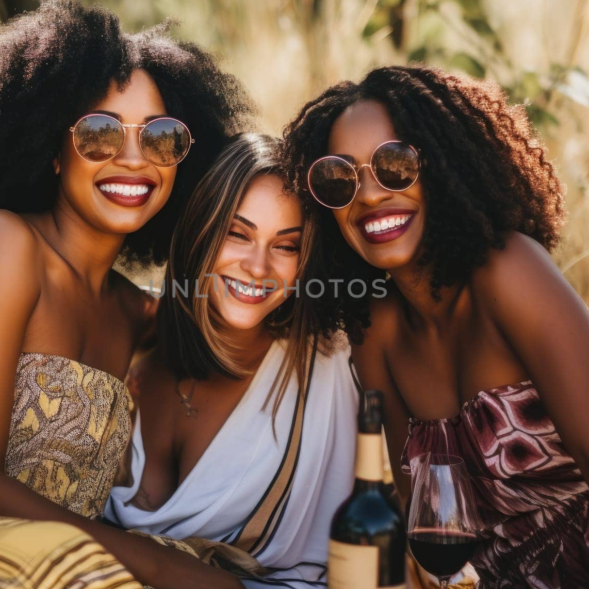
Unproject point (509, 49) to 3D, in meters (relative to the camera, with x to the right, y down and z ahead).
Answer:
(1.41, -1.61, 5.80)

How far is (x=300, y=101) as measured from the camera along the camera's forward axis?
16.5 feet

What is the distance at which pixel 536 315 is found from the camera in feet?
7.37

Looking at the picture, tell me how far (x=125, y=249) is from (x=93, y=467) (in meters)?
0.99

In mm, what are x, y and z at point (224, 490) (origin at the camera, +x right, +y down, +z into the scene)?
(-240, 667, 2989)

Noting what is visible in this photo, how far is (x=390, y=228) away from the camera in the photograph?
8.48ft

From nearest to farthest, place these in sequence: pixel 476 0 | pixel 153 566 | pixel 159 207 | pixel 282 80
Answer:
pixel 153 566 → pixel 159 207 → pixel 476 0 → pixel 282 80

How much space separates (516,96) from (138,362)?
2.33 metres

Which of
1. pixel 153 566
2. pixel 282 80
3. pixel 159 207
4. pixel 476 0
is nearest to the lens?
pixel 153 566

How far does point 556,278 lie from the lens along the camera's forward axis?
90.6 inches

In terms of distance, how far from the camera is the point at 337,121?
270 cm

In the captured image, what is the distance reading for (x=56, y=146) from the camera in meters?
2.85

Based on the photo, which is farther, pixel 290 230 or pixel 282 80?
pixel 282 80

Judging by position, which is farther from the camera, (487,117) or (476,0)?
(476,0)

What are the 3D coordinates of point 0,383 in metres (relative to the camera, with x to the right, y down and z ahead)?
(-0.82, 0.25, 2.41)

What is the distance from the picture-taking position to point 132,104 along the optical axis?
280cm

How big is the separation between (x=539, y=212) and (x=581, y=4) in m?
2.25

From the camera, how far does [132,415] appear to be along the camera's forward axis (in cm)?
316

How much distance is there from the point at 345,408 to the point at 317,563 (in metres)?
0.54

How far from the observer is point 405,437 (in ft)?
9.32

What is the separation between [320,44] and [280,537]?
3053 mm

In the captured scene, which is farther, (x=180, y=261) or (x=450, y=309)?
(x=180, y=261)

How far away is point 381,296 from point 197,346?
0.67 metres
